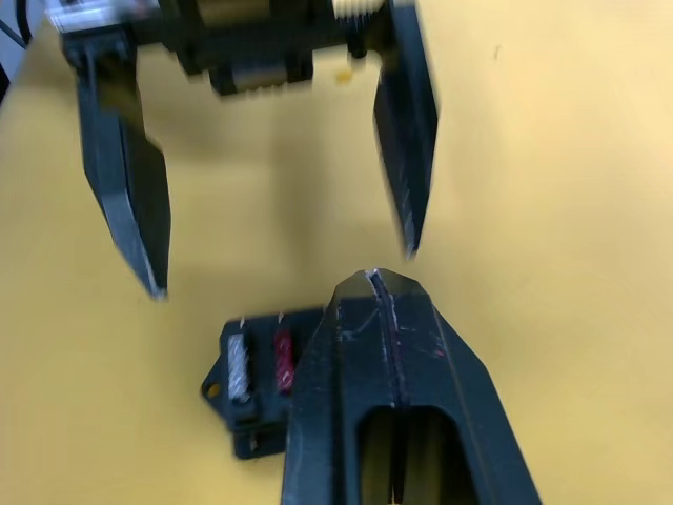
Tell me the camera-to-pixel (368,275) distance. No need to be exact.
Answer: 9 centimeters
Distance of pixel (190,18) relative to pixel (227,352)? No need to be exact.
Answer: 11 centimeters
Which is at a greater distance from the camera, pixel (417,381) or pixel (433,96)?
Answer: pixel (433,96)
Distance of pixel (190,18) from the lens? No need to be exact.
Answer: 12 centimeters
